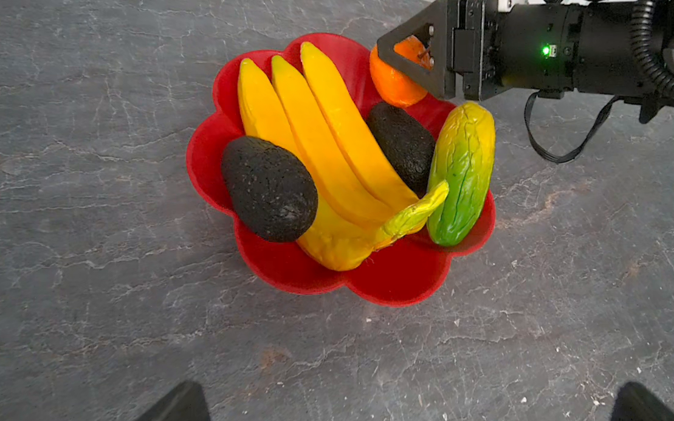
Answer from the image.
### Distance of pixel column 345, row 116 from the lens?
The camera is 360 mm from pixel column 345, row 116.

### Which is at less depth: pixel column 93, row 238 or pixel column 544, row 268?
Pixel column 93, row 238 is closer.

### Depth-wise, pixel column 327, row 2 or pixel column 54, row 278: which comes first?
Looks like pixel column 54, row 278.

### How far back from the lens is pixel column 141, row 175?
Estimated at 352 mm.

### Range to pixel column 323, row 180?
I'd estimate 339 mm.

